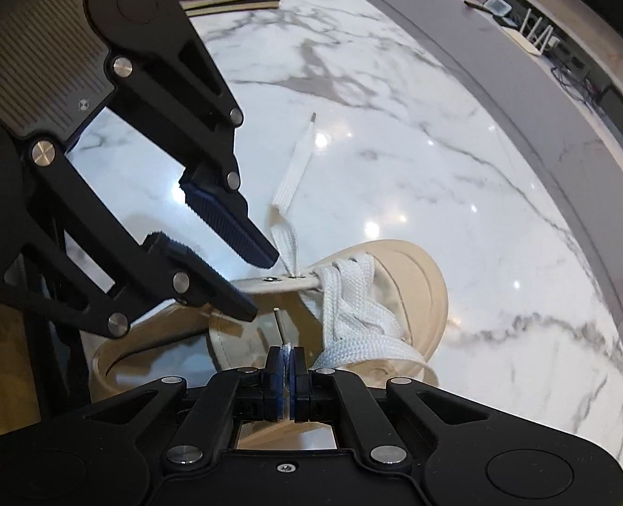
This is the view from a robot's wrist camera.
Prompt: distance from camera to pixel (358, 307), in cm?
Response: Somewhere near 17.8 cm.

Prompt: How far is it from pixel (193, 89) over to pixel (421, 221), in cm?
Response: The distance is about 26.4 cm.

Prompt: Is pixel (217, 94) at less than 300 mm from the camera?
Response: Yes

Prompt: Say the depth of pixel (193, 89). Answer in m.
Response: I'd say 0.116 m.

